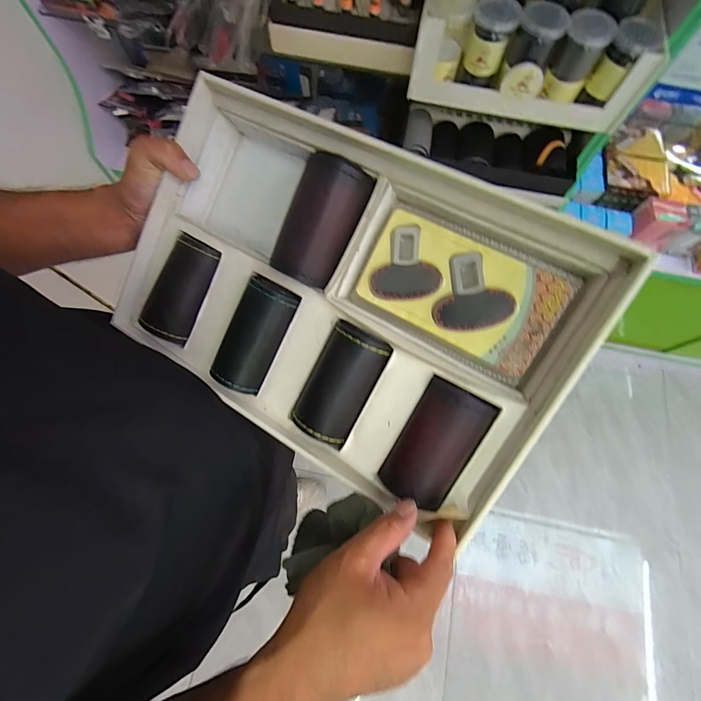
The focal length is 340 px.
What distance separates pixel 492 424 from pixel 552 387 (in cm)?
5.2

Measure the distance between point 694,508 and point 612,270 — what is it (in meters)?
1.531

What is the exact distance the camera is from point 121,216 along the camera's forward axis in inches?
13.78

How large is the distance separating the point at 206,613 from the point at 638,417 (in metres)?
1.628

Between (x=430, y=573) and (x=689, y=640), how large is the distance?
155.3 cm

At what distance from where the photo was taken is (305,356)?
322mm

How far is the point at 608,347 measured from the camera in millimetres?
1328

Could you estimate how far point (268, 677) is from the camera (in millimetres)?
202

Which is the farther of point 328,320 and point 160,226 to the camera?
point 160,226

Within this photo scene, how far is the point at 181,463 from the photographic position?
0.260 meters

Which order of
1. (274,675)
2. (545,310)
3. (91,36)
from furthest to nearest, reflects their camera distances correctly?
(91,36), (545,310), (274,675)

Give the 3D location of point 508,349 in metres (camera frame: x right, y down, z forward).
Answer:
(0.129, -0.001, 0.278)

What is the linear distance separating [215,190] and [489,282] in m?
0.303

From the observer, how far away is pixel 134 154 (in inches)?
12.43

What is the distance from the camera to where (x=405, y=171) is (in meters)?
0.277

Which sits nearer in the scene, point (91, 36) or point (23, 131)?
point (91, 36)

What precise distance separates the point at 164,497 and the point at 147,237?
0.265 metres

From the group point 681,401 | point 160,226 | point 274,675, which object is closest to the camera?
point 274,675

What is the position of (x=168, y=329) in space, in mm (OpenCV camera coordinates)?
(-188, -21, 350)

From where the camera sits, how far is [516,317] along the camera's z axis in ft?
0.902

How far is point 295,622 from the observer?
0.217m

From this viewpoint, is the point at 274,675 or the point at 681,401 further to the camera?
the point at 681,401

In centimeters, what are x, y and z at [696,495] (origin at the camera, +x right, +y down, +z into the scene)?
(124.2, 52.0, 121.7)
